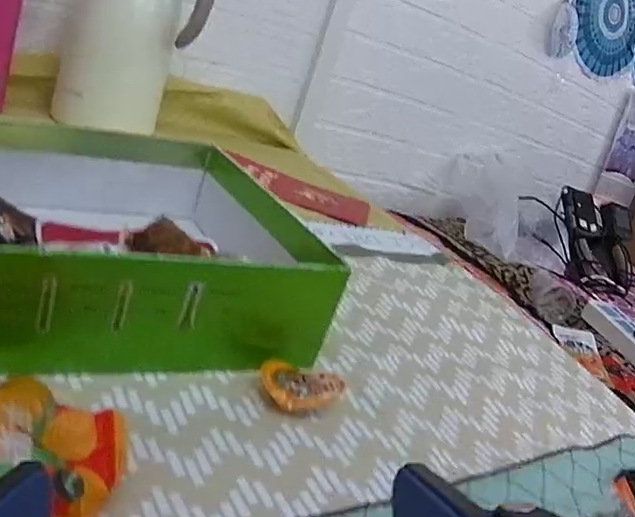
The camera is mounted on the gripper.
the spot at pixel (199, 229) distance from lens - 51.9 centimeters.
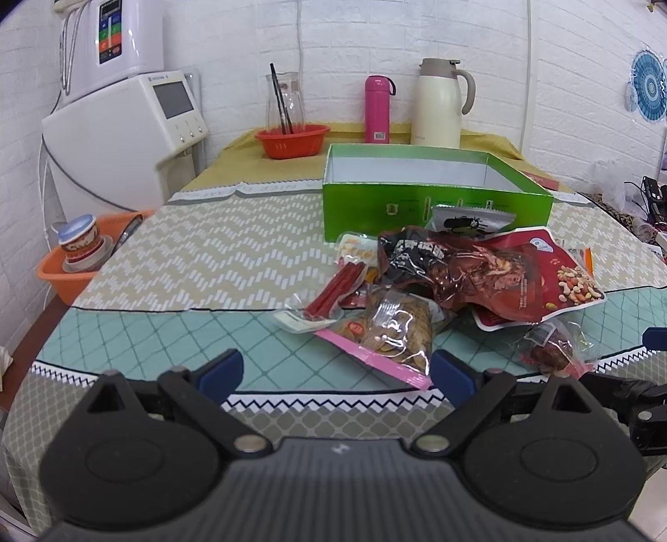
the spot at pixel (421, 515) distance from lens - 3.9 centimeters.
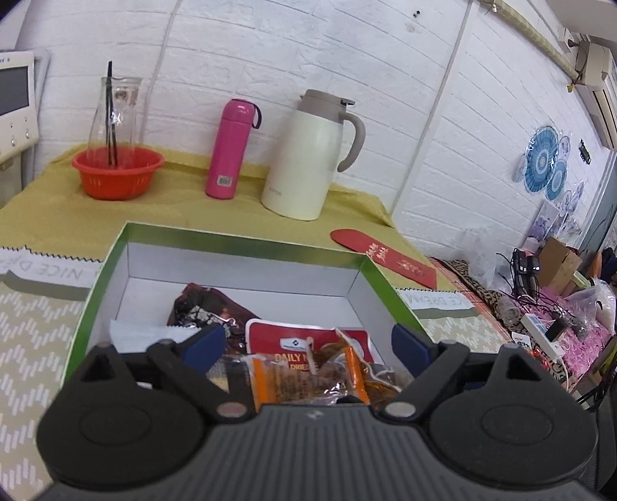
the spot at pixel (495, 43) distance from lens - 57.0 centimeters.
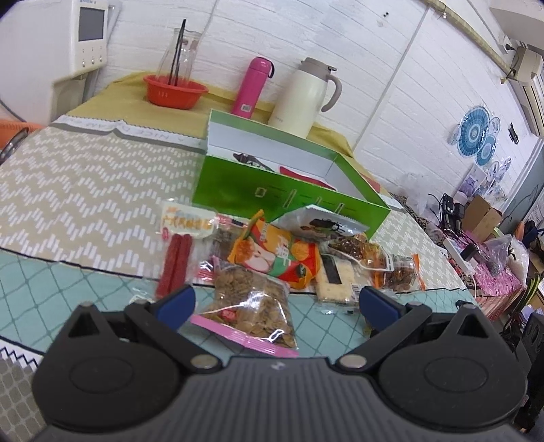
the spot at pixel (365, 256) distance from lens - 32.6 centimeters.
